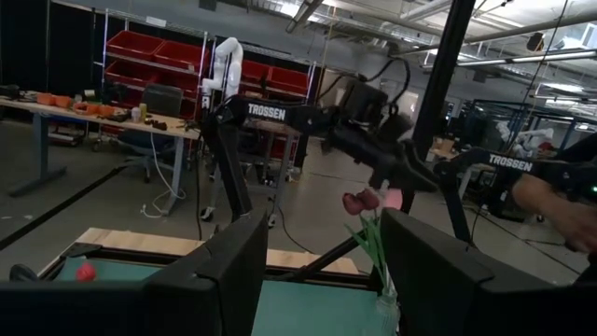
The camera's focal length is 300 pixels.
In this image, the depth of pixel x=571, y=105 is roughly 4850 mm.
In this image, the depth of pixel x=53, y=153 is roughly 3610 mm.
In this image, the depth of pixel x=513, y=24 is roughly 4307 mm.
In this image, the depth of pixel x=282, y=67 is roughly 4693 mm.
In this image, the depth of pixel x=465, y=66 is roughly 5305 mm.
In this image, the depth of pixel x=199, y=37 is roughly 4167 mm.
